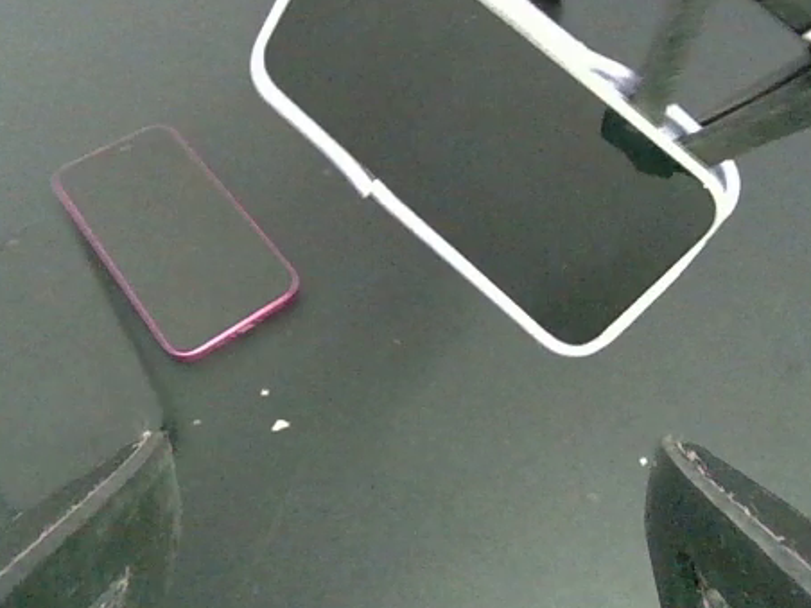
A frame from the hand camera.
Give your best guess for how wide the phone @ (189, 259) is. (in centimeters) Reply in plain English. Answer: 7.5 centimetres wide.
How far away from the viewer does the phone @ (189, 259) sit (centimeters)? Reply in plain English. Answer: Around 35.5 centimetres.
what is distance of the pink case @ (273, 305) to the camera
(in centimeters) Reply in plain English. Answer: About 34.1 centimetres from the camera.
